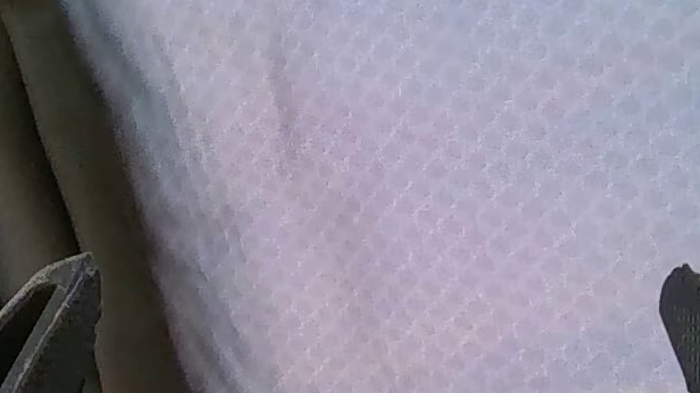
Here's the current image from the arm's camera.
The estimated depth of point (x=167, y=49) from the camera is two hundred sixty-nine millimetres.
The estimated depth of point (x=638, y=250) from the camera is two hundred five millimetres.
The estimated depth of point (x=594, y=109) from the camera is two hundred nine millimetres.
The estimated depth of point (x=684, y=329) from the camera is one hundred eight millimetres.
